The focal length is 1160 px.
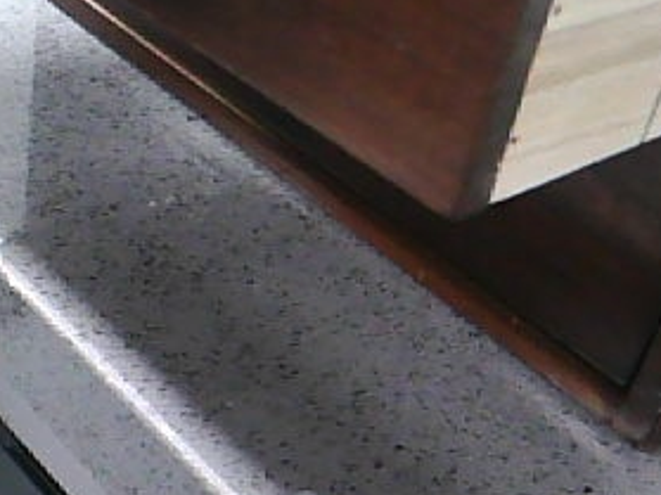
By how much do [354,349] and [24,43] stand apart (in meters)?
0.22

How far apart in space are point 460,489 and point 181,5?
15.1cm

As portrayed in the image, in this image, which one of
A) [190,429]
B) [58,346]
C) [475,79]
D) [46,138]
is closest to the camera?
[475,79]

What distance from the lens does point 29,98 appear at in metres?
0.45

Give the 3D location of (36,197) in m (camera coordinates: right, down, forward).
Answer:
(-0.099, -0.017, 0.393)

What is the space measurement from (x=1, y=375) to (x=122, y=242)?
0.188 feet

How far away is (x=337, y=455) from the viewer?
317mm

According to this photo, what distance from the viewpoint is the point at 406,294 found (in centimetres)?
39.1

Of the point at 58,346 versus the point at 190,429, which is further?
the point at 58,346

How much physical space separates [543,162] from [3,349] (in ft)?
0.69

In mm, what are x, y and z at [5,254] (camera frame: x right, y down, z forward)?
(-102, 2, 363)

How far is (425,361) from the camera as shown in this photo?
36.1 cm

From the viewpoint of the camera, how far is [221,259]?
38.6 cm

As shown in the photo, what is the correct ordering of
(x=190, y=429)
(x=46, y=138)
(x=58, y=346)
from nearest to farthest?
1. (x=190, y=429)
2. (x=58, y=346)
3. (x=46, y=138)

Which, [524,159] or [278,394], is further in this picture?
[278,394]

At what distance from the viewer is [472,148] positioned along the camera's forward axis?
0.20 meters

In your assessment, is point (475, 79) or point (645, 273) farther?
point (645, 273)

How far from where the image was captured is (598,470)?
335 mm

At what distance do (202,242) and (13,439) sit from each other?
9.0 centimetres

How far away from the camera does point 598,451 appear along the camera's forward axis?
1.120ft

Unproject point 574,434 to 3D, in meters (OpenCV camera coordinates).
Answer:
(0.073, 0.056, 0.347)

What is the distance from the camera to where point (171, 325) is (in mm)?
350

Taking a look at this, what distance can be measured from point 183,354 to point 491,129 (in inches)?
6.45
